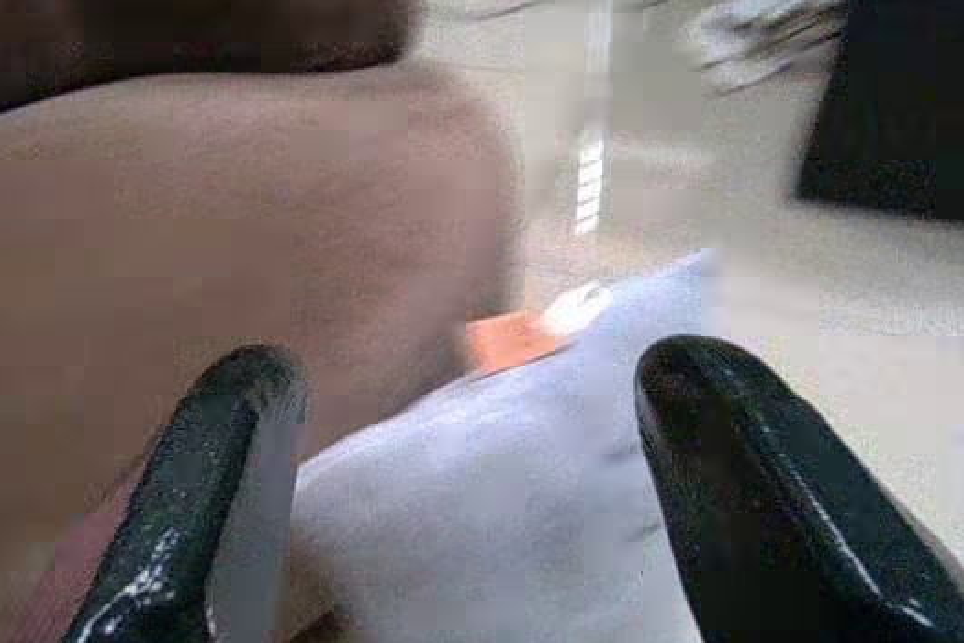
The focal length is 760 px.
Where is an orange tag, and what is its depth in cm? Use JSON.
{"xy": [507, 342], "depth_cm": 41.4}
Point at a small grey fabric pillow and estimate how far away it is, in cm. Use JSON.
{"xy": [483, 528], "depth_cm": 35.9}
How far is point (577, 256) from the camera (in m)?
1.008
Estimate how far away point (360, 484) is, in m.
0.348
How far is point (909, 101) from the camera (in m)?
0.901
